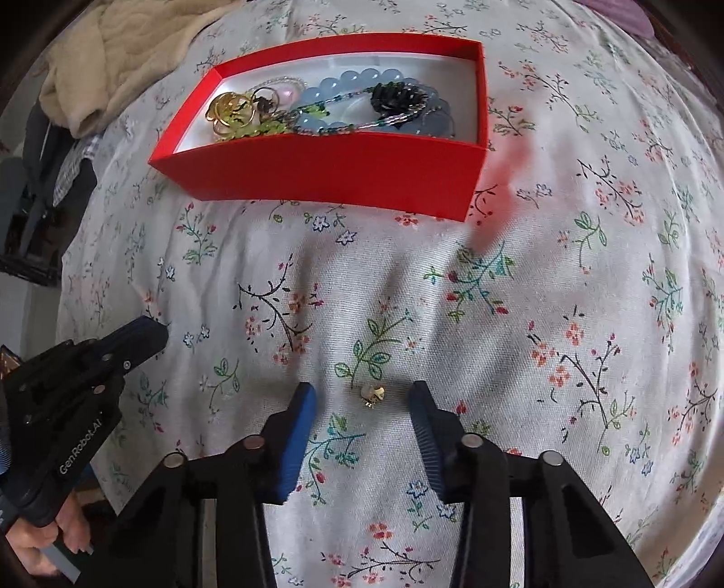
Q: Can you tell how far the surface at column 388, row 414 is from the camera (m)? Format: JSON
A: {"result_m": 0.119}
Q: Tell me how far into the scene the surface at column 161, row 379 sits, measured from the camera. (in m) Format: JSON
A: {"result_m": 0.145}
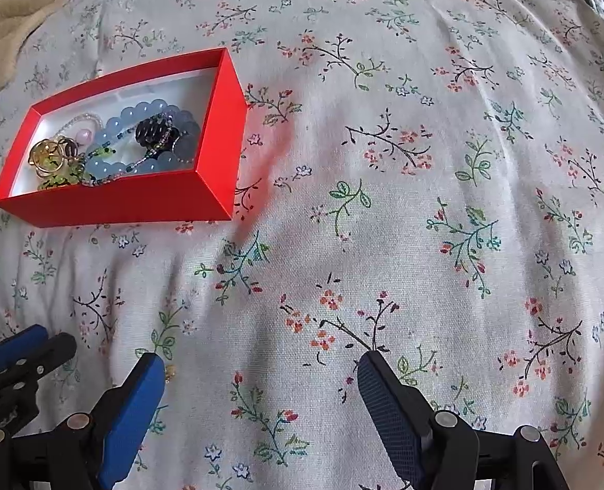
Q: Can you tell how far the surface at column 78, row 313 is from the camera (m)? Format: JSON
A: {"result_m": 0.171}
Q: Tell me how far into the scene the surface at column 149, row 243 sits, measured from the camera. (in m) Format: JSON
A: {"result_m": 0.180}
